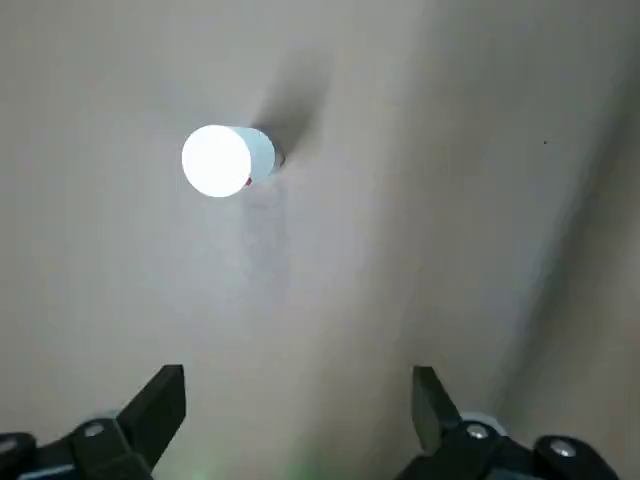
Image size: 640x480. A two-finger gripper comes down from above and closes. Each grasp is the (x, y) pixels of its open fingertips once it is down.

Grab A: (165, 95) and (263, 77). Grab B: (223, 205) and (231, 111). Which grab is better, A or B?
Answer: B

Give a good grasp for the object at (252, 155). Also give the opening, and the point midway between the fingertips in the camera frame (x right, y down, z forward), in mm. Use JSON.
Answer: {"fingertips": [[215, 114], [237, 202]], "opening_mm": 80, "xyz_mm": [-86, -78, 351]}

